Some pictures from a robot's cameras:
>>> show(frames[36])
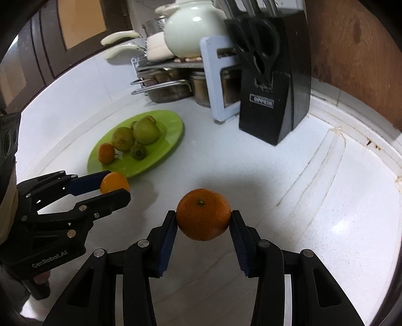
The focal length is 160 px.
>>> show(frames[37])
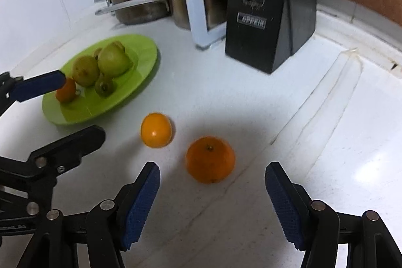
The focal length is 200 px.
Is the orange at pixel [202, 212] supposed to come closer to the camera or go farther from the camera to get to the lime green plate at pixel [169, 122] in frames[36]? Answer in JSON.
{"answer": "farther"}
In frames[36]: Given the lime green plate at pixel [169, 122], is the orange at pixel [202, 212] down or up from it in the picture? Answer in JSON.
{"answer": "down"}
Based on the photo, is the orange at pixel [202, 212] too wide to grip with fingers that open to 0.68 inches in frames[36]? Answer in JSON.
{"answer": true}
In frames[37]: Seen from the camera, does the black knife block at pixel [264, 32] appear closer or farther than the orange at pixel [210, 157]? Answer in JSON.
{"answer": "farther"}
